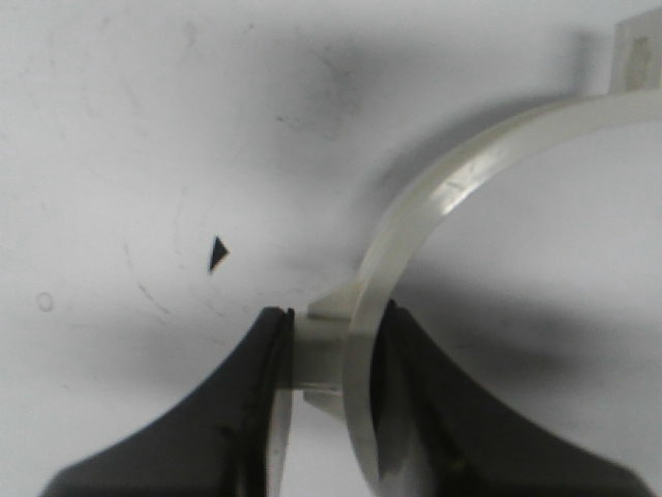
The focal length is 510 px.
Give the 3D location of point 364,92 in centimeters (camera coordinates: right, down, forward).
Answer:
(0.8, -3.4, 13.0)

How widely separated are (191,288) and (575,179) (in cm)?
10.7

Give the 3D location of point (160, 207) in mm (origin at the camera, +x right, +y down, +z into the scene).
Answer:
(-46, -5, 137)

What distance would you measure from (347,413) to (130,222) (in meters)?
0.08

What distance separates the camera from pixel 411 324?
10.9cm

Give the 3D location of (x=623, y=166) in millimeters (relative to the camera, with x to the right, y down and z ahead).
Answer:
(76, -15, 133)

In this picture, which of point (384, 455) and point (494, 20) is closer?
point (384, 455)

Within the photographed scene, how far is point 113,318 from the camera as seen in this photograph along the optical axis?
14.3 centimetres

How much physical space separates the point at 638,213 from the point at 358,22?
89 mm

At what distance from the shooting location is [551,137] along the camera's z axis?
10.5cm

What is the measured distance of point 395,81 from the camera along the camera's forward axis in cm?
12.9

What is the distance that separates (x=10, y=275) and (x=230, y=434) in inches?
4.15

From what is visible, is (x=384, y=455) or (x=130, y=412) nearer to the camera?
(x=384, y=455)

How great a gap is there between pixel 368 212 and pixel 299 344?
0.04m

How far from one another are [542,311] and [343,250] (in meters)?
0.06

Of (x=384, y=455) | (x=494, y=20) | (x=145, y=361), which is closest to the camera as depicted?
(x=384, y=455)

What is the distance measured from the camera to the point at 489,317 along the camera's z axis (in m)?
0.14

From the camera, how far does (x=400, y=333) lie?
103 mm

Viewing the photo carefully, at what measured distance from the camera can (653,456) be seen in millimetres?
151

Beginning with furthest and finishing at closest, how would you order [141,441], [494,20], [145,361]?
[145,361]
[494,20]
[141,441]

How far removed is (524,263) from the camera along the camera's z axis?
139mm

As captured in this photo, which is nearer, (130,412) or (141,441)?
(141,441)

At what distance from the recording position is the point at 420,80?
0.424 ft
